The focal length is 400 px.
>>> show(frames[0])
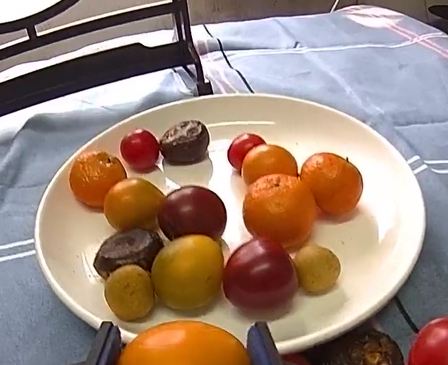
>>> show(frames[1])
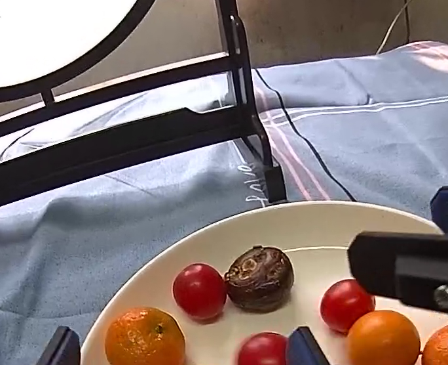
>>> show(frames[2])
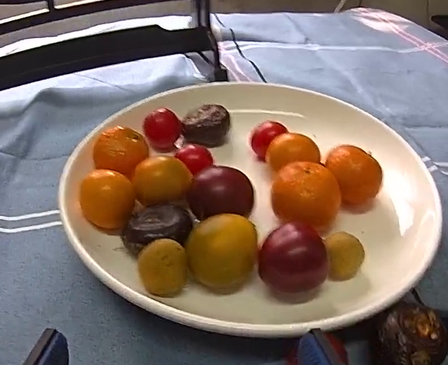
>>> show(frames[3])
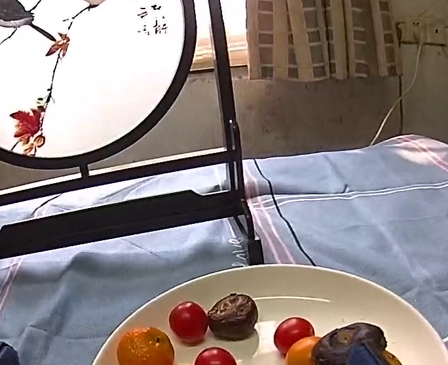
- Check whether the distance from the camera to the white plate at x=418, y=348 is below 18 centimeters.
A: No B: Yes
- A
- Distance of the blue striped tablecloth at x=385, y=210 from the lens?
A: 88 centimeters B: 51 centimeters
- B
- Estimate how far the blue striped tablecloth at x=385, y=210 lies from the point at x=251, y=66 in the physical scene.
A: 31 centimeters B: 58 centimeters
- B
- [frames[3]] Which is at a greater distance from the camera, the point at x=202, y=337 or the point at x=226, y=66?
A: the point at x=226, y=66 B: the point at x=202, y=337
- A
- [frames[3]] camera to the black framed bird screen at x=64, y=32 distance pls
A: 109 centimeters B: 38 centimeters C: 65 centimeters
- B
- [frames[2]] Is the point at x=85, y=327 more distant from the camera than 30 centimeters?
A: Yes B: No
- B
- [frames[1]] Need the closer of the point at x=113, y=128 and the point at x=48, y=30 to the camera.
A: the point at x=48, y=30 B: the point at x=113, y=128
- A
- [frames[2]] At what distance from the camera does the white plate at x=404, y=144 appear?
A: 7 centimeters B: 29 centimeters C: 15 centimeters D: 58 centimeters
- B
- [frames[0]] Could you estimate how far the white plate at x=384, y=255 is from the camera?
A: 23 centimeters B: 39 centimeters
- A
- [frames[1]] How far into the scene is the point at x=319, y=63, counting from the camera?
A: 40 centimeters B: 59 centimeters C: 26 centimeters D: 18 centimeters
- B
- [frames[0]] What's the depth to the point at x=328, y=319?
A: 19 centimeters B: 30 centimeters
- A
